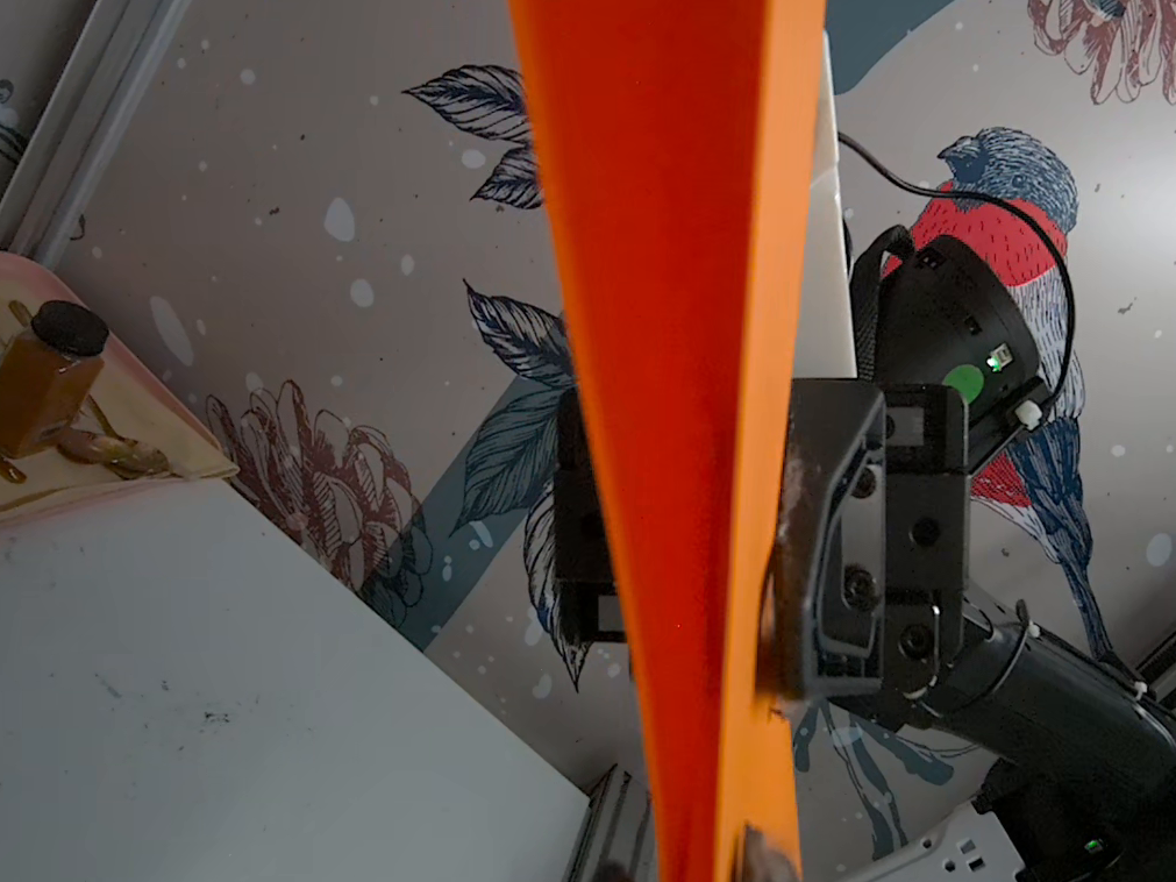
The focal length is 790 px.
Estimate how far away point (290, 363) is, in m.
0.743
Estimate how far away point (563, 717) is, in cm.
79.6
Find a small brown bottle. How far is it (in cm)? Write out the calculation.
Location: (52, 363)
Edge pixels: (1, 453), (83, 307)
Size in the image = sqrt((83 - 1)**2 + (453 - 307)**2) = 167 px
Actual size ~ 11.7 cm
Depth = focal length * actual size / size in the image = 790 * 11.7 / 167 = 55.3 cm
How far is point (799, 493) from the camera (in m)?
0.161
